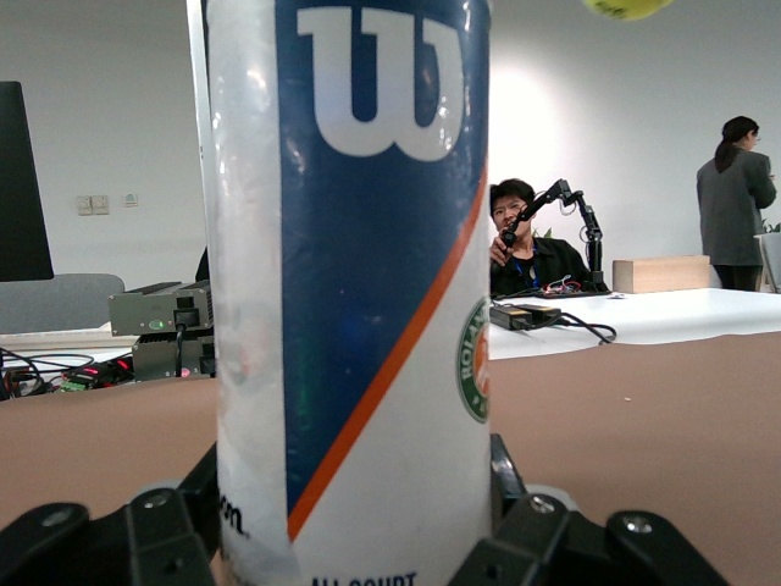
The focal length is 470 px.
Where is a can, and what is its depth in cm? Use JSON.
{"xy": [350, 104], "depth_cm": 9.2}
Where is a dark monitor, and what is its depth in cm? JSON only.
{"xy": [26, 261], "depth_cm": 78.9}
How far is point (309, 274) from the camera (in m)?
0.095
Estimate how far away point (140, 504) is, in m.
0.109
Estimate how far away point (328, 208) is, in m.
0.093
